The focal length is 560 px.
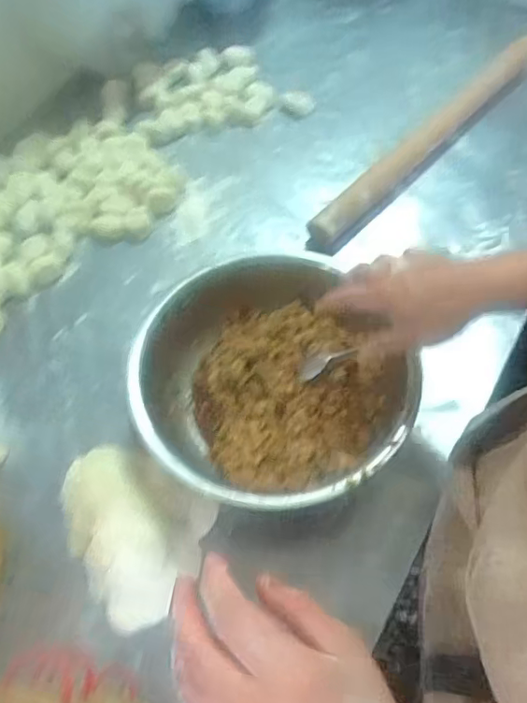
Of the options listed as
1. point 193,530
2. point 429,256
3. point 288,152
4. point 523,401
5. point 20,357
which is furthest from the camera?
point 288,152

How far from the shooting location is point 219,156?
0.80 m

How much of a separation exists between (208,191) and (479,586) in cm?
63.0

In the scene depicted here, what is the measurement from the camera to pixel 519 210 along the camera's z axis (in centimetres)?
74.0

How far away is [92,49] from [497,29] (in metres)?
0.67

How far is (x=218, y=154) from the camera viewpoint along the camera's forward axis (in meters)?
0.80

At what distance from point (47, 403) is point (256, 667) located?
0.44m

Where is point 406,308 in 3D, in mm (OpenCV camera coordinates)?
(114, -34, 448)

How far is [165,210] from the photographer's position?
29.61 inches

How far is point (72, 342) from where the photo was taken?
666 mm

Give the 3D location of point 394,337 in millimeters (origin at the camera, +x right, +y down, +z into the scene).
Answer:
(107, -12, 458)

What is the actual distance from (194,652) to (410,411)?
11.66 inches

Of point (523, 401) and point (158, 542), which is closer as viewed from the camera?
point (523, 401)

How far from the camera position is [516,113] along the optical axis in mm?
827

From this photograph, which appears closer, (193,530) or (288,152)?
(193,530)

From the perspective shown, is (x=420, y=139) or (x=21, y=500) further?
(x=420, y=139)

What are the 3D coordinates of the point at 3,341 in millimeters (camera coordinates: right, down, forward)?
(-302, -11, 654)

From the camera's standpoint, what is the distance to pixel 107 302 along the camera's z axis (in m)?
0.70

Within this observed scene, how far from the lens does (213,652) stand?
269 millimetres

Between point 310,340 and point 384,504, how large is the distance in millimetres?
215

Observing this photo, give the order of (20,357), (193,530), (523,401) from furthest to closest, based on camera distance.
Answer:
(20,357)
(193,530)
(523,401)

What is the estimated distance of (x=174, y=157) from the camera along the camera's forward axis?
2.669 feet

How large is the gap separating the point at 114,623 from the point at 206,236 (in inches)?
18.31
